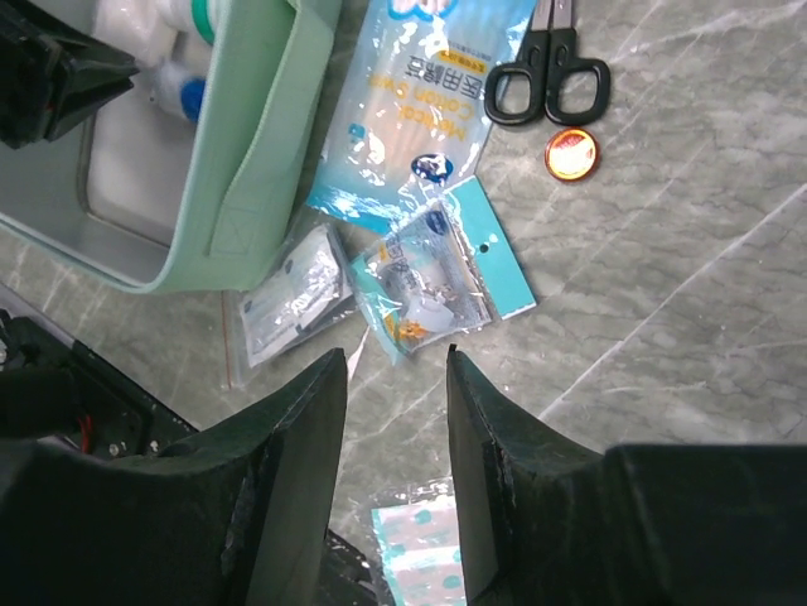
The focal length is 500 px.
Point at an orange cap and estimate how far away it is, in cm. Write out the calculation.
Location: (573, 150)
Endpoints: (545, 155), (599, 155)
Size in pixels = 599 - 545 = 54 px
Actual size ~ 2.6 cm
Depth = focal length * actual size / size in pixels = 500 * 2.6 / 54 = 24.1 cm
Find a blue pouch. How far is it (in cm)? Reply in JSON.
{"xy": [410, 126], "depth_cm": 27.7}
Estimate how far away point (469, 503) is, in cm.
8.8
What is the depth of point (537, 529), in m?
0.051
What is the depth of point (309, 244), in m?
0.305
